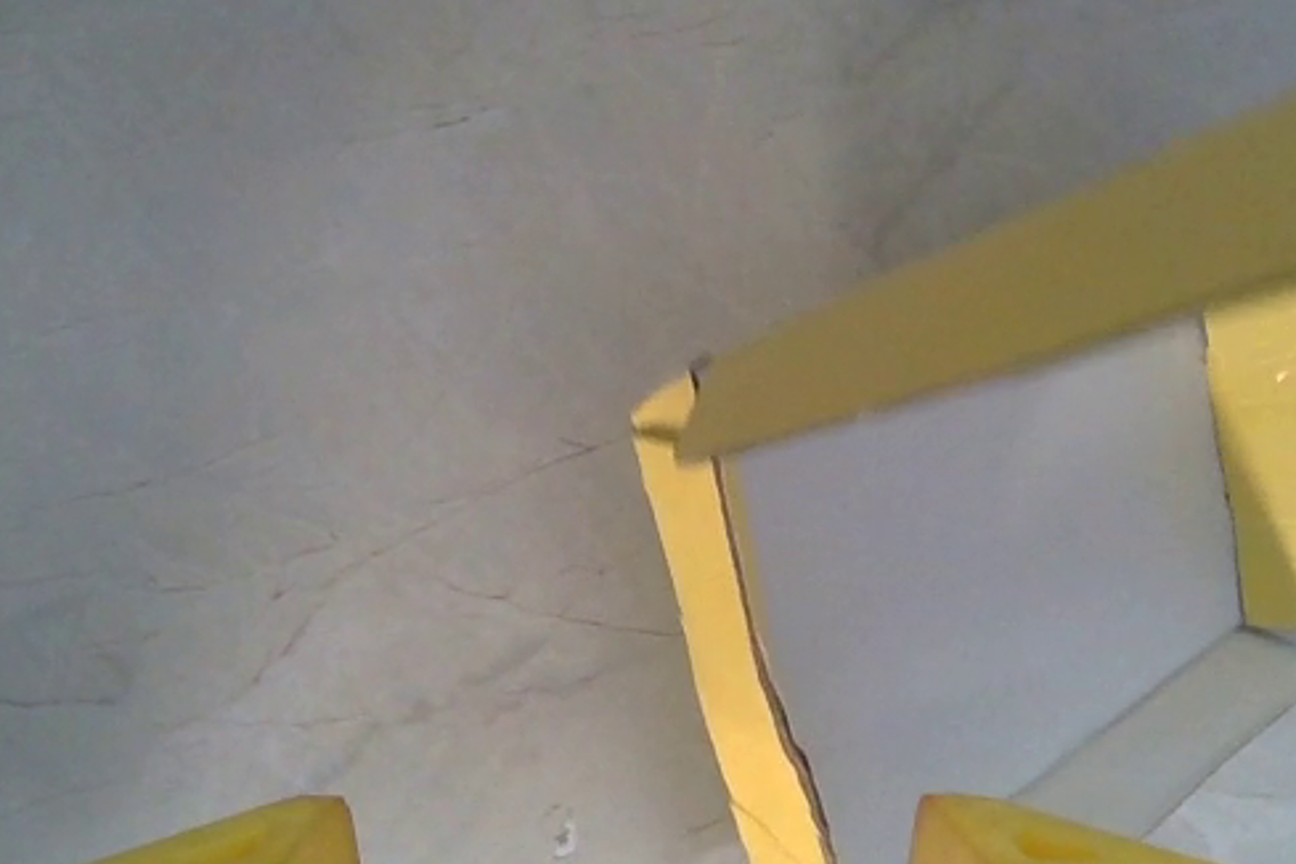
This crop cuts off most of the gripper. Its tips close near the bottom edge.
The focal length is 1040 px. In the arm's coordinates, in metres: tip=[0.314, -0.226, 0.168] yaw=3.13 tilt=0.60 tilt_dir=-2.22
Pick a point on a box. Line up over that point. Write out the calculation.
Box: at (997, 520)
Spot straight below the gripper: (377, 632)
Offset right in the image ≈ 0.158 m
Offset up in the image ≈ 0.022 m
Image right, in the arm's axes = (cos(yaw), sin(yaw)) = (cos(3.13), sin(3.13)) = (-1.000, 0.012)
Image up, in the arm's axes = (-sin(yaw), cos(yaw)) = (-0.012, -1.000)
Move = offset right × image right + offset up × image up = 0.158 × (-1.000, 0.012) + 0.022 × (-0.012, -1.000) = (-0.158, -0.020) m
New position = tip + move = (0.314, -0.226) + (-0.158, -0.020) = (0.156, -0.246) m
Distance to move = √((-0.158)² + (-0.020)²) = 0.159 m
Lined up already (within 0.02 m)? 0.159 ≥ 0.02, so no
